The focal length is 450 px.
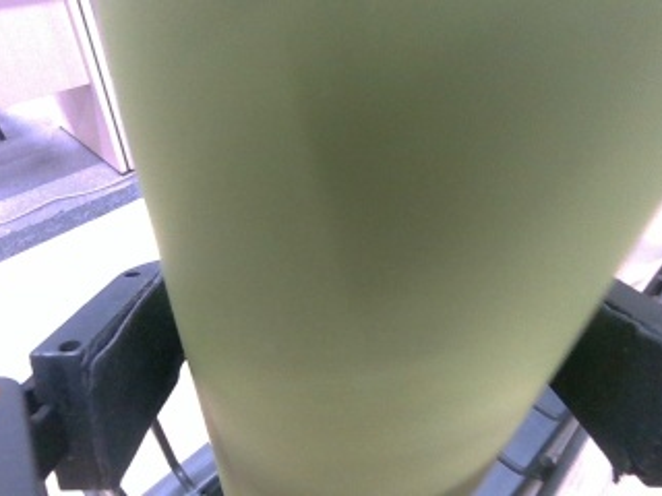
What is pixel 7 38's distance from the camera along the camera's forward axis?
1.215 meters

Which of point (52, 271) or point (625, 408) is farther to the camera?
point (52, 271)

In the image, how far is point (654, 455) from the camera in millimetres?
70

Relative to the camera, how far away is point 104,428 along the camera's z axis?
2.63 inches

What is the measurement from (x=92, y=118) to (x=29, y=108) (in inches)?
28.08

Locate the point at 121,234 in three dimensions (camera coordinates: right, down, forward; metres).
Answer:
(-0.151, -0.010, 0.319)

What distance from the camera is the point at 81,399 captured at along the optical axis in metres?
0.063

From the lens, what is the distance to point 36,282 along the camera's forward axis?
28.1 centimetres

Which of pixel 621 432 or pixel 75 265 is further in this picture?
pixel 75 265

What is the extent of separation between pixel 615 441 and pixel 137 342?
0.269ft

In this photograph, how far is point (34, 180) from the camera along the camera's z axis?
1580 mm

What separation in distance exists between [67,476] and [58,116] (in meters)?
2.211

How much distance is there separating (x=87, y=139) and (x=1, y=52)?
20.36 inches

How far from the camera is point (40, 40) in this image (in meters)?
1.269

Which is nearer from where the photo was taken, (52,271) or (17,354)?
(17,354)

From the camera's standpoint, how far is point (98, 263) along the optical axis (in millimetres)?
295

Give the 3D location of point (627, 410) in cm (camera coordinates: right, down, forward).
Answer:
(4.8, 2.6, 7.3)
